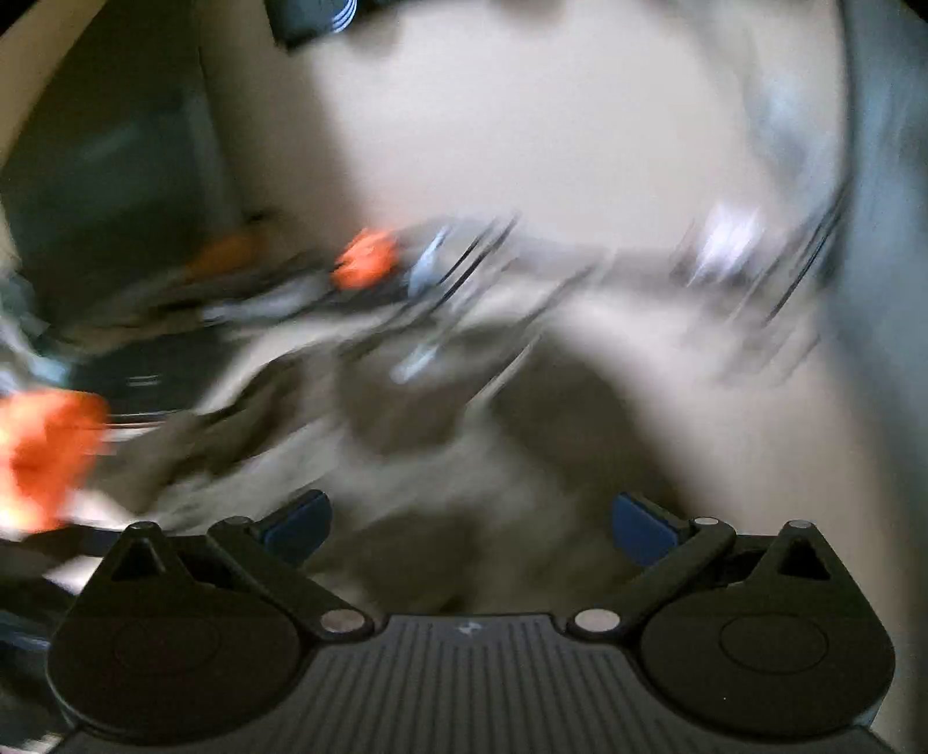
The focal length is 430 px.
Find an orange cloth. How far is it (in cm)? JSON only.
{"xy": [369, 257], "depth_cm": 42.1}
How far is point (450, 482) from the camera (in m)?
0.25
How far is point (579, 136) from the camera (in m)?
0.32
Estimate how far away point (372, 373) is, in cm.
35.3
